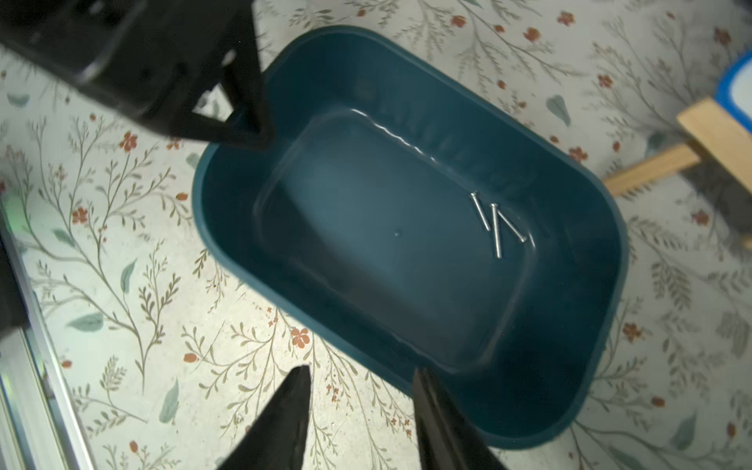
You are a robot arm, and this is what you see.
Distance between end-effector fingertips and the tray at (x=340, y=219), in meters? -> The fingertips are 0.141 meters from the tray at (x=340, y=219).
